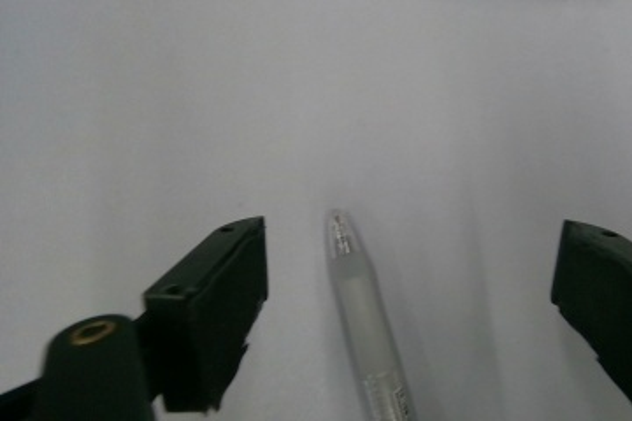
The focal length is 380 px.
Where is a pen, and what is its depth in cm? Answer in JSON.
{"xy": [362, 311], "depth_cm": 12.9}
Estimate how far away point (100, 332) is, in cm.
5.9
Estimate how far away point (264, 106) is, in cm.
14.2
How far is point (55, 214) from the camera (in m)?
0.136
